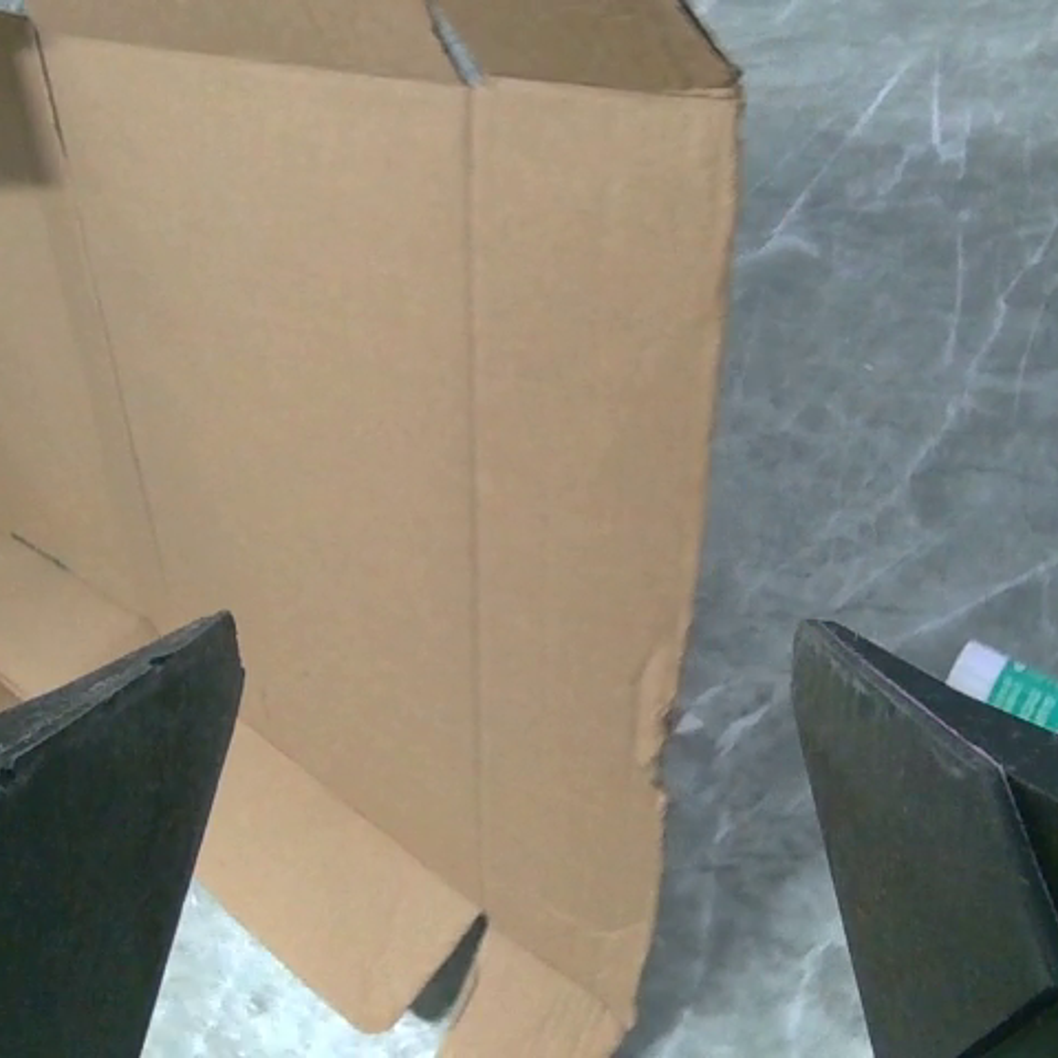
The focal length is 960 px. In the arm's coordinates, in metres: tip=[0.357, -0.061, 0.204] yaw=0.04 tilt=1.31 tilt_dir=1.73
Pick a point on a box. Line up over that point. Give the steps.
Box: at (228, 285)
Where the gripper would land: (675, 745)
Gap right in the picture ≈ -0.106 m
Gap up in the picture ≈ 0.124 m
Picture right, in the arm's axes = (cos(yaw), sin(yaw)) = (cos(0.04), sin(0.04)) = (0.999, 0.040)
Picture up, in the arm's axes = (-sin(yaw), cos(yaw)) = (-0.040, 0.999)
Move = gap right × picture right + gap up × picture up = -0.106 × (0.999, 0.040) + 0.124 × (-0.040, 0.999) = (-0.111, 0.120) m
Target = tip + move = (0.357, -0.061) + (-0.111, 0.120) = (0.246, 0.059) m
Length of the move = √((-0.111)² + 0.120²) = 0.163 m
Lined up to begin with (within 0.02 m)? 0.163 ≥ 0.02, so no
